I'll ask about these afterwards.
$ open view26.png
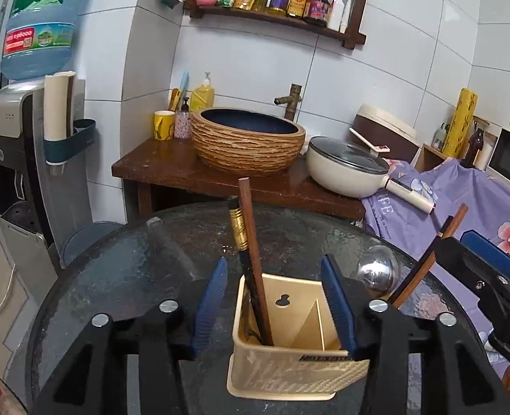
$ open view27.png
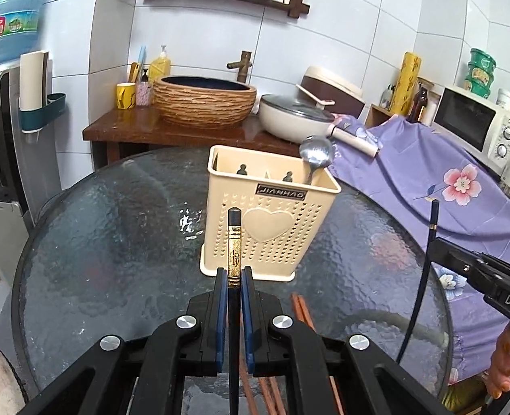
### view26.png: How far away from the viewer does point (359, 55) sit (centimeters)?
84.4 centimeters

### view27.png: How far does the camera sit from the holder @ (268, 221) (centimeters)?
27.2 centimeters

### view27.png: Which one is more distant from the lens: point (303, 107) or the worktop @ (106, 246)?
point (303, 107)

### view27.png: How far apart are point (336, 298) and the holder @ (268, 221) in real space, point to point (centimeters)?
16.9 centimeters

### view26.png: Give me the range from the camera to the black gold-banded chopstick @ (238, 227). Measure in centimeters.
18.1 centimeters

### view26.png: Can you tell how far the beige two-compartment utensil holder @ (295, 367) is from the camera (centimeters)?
15.7 centimeters

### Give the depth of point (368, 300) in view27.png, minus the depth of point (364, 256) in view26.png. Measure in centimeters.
12.8 centimeters

